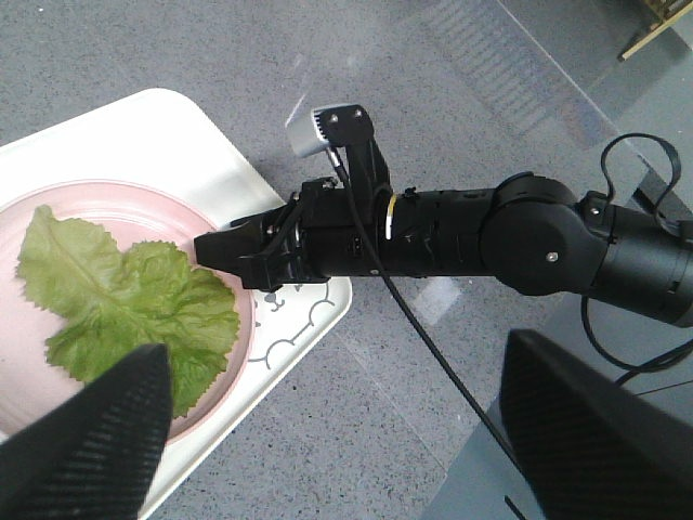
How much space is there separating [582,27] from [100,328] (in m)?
0.96

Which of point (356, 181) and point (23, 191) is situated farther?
point (23, 191)

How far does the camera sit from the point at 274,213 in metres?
0.36

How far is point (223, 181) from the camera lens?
47.2 cm

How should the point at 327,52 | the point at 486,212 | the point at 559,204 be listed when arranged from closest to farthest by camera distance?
the point at 559,204 → the point at 486,212 → the point at 327,52

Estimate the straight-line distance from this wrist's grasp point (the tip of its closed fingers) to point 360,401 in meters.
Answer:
0.33

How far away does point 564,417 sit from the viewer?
0.09 m

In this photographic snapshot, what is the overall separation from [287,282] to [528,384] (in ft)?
0.92

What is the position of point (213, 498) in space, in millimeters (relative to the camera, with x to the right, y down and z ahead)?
(-80, 175, 360)

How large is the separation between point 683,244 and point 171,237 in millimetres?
339

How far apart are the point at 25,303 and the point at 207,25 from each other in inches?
13.35

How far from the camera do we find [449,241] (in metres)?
0.29

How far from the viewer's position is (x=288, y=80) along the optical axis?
0.57 metres

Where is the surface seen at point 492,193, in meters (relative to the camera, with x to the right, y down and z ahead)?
(0.086, -0.024, 0.292)

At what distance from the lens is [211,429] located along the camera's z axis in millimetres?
373

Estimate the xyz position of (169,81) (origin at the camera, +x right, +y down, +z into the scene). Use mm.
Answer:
(-153, -145, 499)

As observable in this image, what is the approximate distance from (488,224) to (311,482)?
0.23 meters

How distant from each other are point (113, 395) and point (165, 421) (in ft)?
0.06

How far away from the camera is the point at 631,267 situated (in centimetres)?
26.2

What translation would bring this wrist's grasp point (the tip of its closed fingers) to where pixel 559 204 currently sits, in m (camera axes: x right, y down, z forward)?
(0.109, -0.046, 0.140)

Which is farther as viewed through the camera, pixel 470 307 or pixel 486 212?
pixel 470 307

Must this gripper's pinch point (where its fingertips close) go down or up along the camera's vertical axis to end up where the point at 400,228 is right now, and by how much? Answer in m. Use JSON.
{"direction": "up", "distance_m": 0.035}

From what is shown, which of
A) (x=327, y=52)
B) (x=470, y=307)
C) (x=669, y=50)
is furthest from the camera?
(x=669, y=50)

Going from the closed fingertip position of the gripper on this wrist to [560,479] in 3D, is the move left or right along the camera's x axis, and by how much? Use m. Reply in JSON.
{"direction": "right", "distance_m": 0.036}

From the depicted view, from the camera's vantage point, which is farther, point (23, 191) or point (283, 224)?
point (23, 191)

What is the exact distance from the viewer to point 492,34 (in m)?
0.81

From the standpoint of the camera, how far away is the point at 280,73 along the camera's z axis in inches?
22.48
